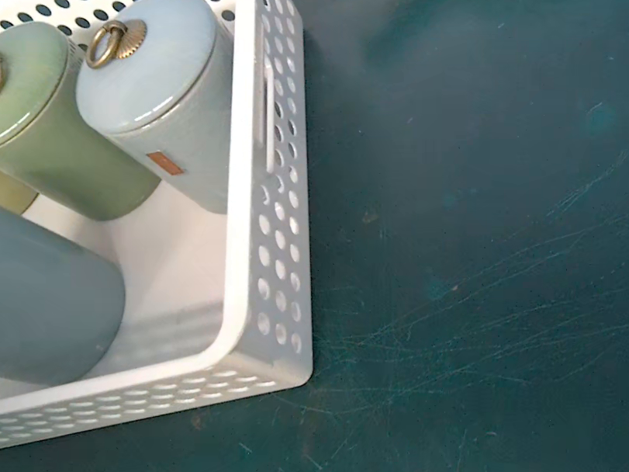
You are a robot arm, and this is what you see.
Q1. What's the distance between the spot at pixel [482, 58] and the spot at pixel [508, 147]?
A) 19.2 cm
B) 6.3 cm
C) 11.0 cm
A1. B)

Q2. Please determine whether the spot at pixel [169, 262] is closer to the camera than the spot at pixel [256, 19].
A) No
B) Yes
A2. A)

Q3. distance from the spot at pixel [339, 162] to the spot at pixel [542, 159]?
A) 20.2 cm
B) 11.9 cm
A3. B)

Q4. Camera distance of the spot at pixel [214, 101]?
A) 28.1 cm
B) 14.8 cm
C) 53.7 cm
A4. A)

Q5. Guess how far the spot at pixel [542, 159] is from the lens.
A) 26.4 cm
B) 12.9 cm
C) 6.3 cm
A5. A)

Q6. Depth to the spot at pixel [508, 147], please.
A) 27.5 cm
B) 42.9 cm
C) 104.2 cm
D) 66.9 cm
A6. A)

